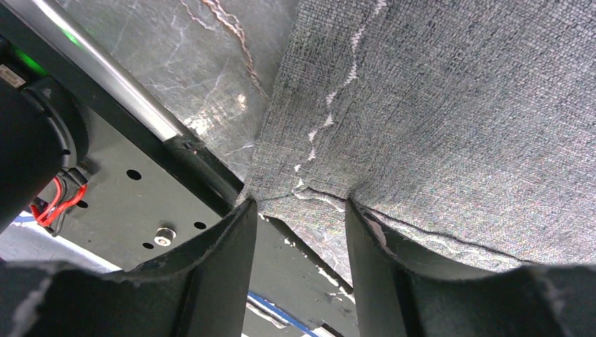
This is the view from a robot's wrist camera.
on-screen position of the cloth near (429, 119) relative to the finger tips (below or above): above
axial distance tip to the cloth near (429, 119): 0.7 centimetres
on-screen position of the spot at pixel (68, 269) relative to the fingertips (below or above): below
